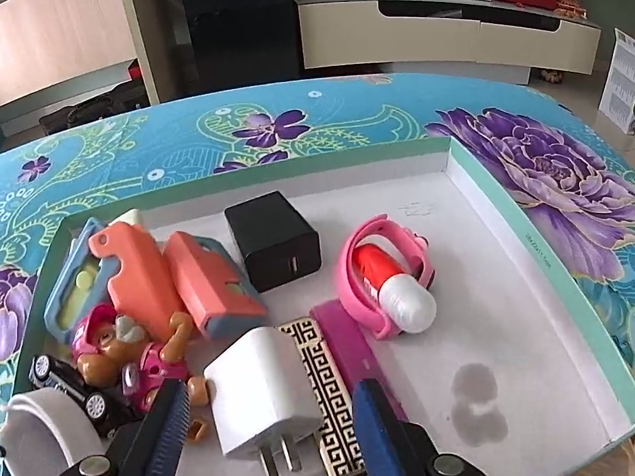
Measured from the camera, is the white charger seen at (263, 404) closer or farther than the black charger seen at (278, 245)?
closer
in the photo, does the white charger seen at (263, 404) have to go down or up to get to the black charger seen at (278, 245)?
up
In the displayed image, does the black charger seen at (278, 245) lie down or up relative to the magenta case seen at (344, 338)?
up
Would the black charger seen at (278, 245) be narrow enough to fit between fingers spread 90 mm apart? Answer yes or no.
Yes
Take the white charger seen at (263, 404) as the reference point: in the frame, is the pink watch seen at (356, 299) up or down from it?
up
